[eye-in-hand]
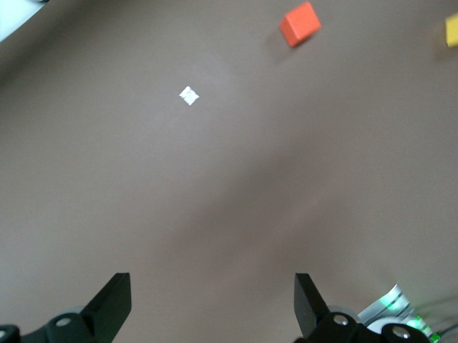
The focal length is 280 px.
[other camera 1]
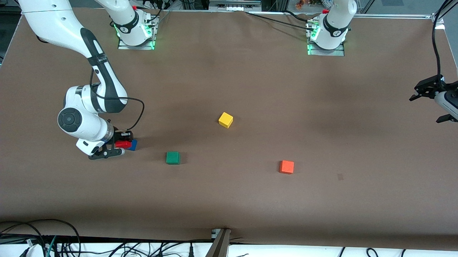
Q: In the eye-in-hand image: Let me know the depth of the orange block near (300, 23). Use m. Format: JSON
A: {"result_m": 0.499}
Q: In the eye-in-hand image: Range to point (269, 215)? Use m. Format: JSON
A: {"result_m": 0.602}
